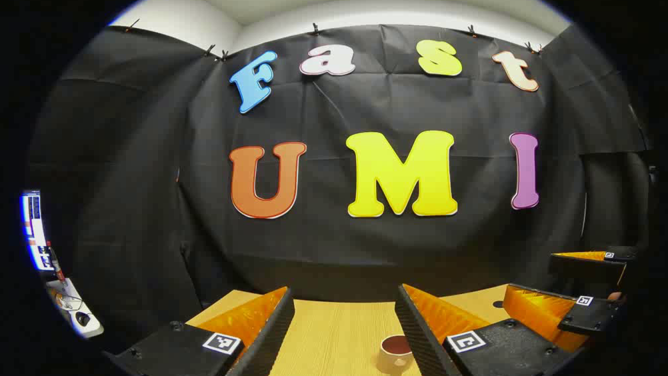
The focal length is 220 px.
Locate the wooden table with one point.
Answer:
[323, 365]

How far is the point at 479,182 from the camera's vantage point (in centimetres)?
56.3

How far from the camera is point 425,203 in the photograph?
58.8cm

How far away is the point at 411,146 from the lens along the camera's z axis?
24.06 inches

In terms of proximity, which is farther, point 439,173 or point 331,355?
point 439,173

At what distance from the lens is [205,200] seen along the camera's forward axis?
2.238 feet

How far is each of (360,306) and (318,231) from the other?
0.308 metres

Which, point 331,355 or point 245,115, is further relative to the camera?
point 245,115

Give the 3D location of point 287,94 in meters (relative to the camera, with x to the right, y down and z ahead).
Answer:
(-0.176, -0.397, 0.713)

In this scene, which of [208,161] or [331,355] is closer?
[331,355]

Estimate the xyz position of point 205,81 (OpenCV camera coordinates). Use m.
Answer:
(-0.608, -0.576, 0.749)

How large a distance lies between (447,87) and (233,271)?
107.5 centimetres

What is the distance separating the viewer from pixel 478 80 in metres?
0.578

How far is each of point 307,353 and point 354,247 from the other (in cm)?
37.0

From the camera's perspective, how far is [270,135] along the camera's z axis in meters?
0.702

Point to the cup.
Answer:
[395,354]

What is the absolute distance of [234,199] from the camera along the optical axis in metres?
0.679

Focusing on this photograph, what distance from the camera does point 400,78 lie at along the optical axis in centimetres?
63.6

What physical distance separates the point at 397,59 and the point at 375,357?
1.040m
